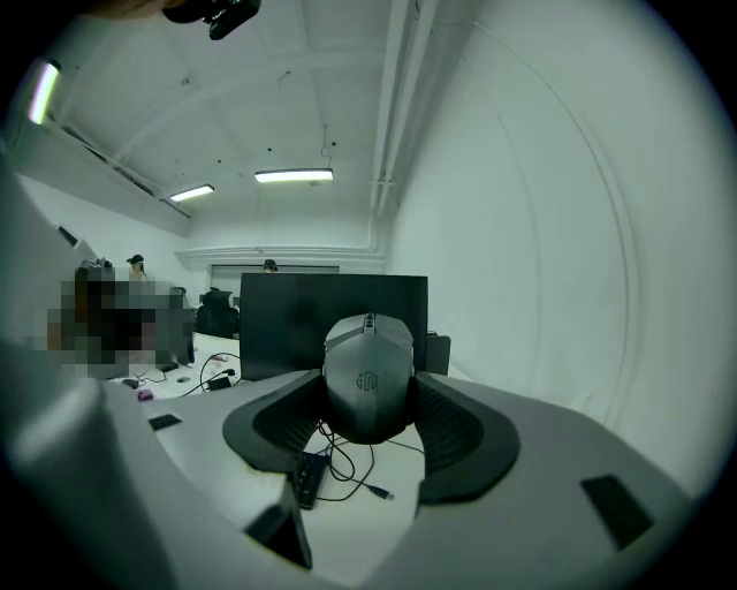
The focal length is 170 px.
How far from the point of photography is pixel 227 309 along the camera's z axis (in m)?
1.295

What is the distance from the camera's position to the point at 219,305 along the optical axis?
4.236 ft

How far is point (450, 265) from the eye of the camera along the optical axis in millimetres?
1092

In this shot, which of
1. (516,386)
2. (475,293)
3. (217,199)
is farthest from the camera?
(217,199)

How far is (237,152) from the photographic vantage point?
1.980 meters

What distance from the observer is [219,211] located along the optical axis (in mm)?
3174

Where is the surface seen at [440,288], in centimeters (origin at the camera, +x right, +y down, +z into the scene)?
(53.5, -2.9, 124.5)

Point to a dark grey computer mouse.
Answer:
(369, 378)

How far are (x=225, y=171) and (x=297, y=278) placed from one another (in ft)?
12.336

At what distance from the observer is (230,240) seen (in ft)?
10.686

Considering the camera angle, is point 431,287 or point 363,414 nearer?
point 363,414

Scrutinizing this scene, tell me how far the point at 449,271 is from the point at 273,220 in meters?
3.583

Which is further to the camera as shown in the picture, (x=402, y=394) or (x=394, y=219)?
(x=394, y=219)

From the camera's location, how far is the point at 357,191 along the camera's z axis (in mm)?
3102

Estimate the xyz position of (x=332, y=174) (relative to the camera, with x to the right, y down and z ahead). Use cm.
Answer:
(-49.8, -160.8, 208.6)

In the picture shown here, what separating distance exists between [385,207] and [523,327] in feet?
10.637

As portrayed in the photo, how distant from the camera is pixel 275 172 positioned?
6.555 ft

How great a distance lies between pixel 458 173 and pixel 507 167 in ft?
1.503
